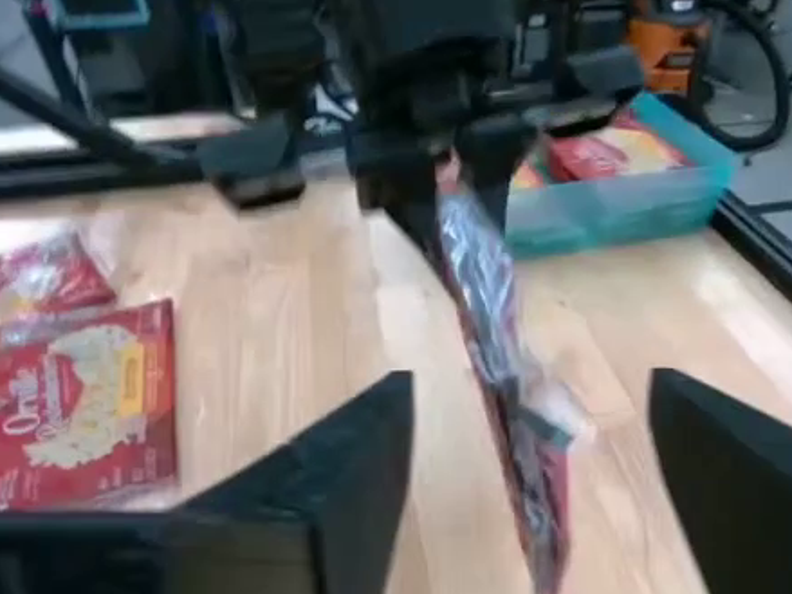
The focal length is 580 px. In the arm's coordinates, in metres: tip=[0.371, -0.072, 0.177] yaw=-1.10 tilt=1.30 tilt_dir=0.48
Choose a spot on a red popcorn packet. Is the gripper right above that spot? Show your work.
Red popcorn packet: pixel (64, 445)
Going straight down, the gripper lands: below the picture
Error right in the picture ≈ -0.232 m
Error up in the picture ≈ 0.122 m
Picture right, in the arm's axes = (cos(yaw), sin(yaw)) = (cos(-1.10), sin(-1.10)) = (0.454, -0.891)
Picture up, in the arm's axes = (-sin(yaw), cos(yaw)) = (0.891, 0.454)
Move = error right · picture right + error up · picture up = -0.232 · (0.454, -0.891) + 0.122 · (0.891, 0.454) = (0.003, 0.262) m
New position = tip + move = (0.371, -0.072) + (0.003, 0.262) = (0.374, 0.190) m
Length of the move = √(0.003² + 0.262²) = 0.262 m
Lined up (within 0.02 m)? 0.262 ≥ 0.02, so no
